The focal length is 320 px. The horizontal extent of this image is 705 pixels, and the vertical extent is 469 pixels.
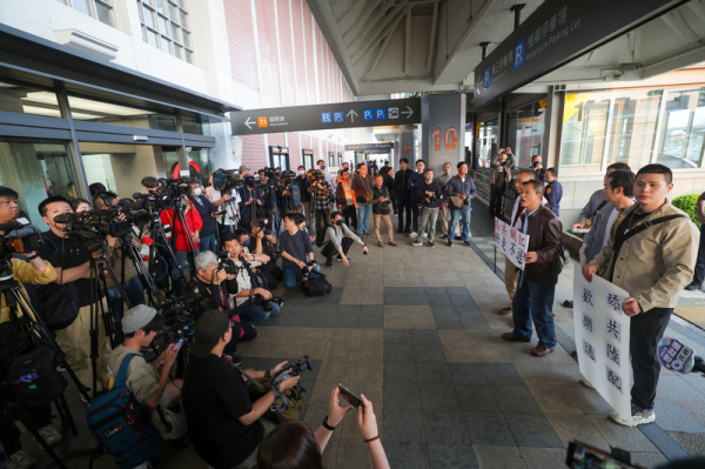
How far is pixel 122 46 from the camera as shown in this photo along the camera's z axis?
551cm

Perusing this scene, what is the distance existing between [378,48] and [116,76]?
40.8 ft

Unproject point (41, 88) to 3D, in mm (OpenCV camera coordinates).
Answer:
(-4107, -1926, 4195)

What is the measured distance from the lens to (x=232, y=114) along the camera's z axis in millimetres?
8641

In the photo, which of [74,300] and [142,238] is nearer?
[74,300]

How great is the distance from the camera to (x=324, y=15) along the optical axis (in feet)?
47.8

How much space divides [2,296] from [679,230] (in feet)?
16.4

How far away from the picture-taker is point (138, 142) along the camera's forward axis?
5547 millimetres

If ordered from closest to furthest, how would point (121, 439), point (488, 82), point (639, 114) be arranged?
point (121, 439) → point (488, 82) → point (639, 114)

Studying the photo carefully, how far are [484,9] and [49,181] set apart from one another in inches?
281

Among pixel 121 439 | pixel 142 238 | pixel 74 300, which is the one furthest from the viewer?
pixel 142 238

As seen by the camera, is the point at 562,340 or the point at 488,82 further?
the point at 488,82

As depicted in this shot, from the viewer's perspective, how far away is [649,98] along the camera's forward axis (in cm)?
821

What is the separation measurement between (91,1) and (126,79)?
1.63 m

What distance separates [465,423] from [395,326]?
1682mm

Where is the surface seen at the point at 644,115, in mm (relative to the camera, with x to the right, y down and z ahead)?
(7661, -3114, 8328)

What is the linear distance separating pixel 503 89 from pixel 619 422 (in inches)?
172

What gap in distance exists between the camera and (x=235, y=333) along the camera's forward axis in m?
3.58

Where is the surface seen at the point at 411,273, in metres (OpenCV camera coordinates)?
(1.17, 0.76, 6.23)

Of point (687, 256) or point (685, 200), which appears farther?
point (685, 200)

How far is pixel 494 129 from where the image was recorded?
16.4 m

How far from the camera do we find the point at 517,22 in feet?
16.7

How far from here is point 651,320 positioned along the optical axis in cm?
244
